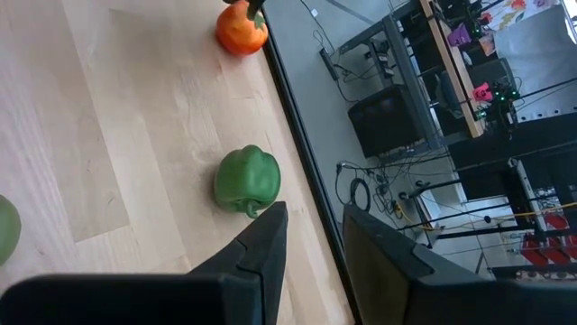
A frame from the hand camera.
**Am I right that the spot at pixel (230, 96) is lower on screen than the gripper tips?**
No.

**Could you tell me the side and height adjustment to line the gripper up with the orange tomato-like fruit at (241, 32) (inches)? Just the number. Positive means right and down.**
-3, -3

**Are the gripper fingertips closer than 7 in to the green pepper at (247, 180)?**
No.

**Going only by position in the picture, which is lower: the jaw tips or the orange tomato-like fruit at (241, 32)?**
The jaw tips.

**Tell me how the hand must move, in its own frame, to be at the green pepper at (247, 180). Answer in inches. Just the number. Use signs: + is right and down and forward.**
-2, 3, 8

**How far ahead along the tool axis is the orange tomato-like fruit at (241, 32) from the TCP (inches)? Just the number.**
15

